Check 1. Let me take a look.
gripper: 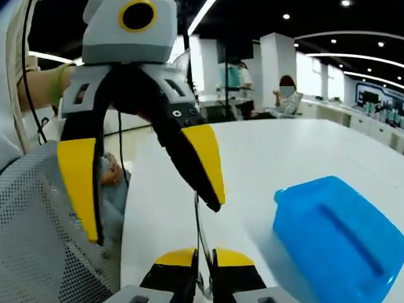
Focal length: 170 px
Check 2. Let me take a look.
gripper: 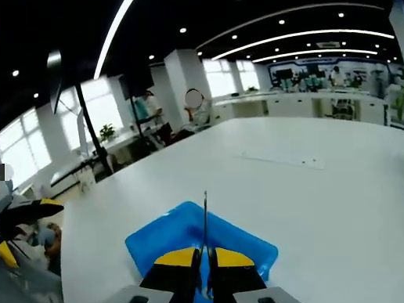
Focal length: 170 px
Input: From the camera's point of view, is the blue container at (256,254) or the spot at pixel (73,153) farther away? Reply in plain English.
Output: That's the spot at pixel (73,153).
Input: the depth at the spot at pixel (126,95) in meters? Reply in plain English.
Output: It's roughly 1.82 m from the lens.
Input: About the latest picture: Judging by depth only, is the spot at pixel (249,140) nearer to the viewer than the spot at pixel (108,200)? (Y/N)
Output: N
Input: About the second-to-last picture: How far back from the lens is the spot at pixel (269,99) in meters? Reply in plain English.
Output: 3.81 m from the camera.
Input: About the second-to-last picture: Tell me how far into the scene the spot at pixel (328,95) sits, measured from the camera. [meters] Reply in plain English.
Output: It's 4.49 m away.
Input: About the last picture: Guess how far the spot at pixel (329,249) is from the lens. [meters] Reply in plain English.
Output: 0.14 m.
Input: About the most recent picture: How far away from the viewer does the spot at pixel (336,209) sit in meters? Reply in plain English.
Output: The depth is 0.19 m.
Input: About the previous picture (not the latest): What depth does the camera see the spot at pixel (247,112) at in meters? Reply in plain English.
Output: I'd say 2.50 m.
